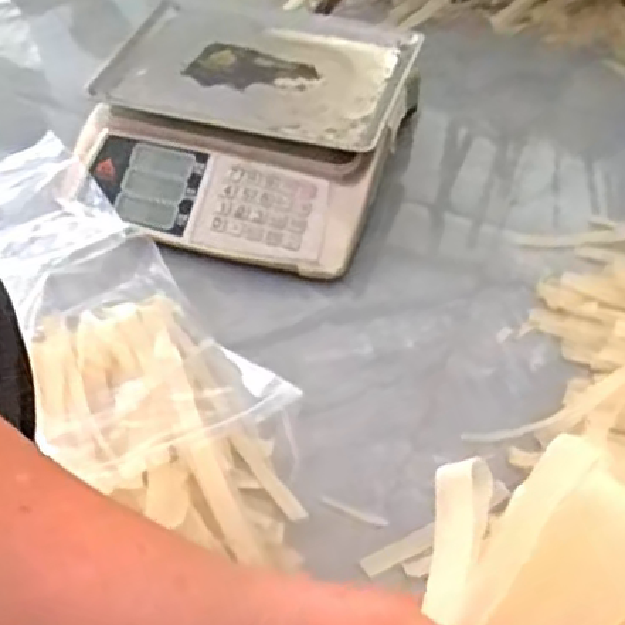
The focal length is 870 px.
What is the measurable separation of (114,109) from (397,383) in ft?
1.472

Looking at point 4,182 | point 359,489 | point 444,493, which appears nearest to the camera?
point 444,493

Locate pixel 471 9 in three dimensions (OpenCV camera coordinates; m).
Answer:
(0.227, -0.436, 1.291)

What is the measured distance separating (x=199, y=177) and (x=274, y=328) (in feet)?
0.649

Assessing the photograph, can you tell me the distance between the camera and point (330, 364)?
856 millimetres

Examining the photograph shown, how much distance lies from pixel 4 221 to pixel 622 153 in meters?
0.809

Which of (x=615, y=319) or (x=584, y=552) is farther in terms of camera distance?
(x=615, y=319)

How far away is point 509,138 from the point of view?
1.254 m

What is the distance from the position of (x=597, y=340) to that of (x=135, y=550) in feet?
2.200

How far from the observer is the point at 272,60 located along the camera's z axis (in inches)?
41.45

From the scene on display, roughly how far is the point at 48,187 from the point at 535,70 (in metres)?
0.668

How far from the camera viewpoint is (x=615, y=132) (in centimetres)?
120.6

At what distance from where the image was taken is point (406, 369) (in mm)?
855

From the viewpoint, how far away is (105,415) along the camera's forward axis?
2.197 ft

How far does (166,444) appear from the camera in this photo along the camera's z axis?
0.657 m

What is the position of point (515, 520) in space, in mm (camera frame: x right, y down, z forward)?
(74, 77, 322)

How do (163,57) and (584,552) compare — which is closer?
(584,552)

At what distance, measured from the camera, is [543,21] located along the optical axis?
1.309 meters

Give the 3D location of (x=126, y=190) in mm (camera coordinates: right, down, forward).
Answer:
(-207, -135, 963)

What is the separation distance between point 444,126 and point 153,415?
2.492 ft

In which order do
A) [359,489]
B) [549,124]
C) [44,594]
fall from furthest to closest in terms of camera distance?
[549,124] > [359,489] > [44,594]

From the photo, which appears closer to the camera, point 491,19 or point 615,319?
point 615,319

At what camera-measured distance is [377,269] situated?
0.969 metres
